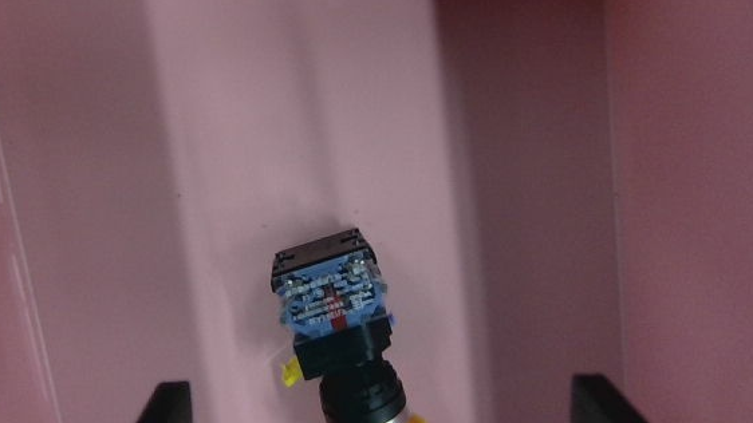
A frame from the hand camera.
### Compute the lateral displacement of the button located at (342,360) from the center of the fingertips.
left 0.9 cm

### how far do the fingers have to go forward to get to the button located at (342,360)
4.4 cm

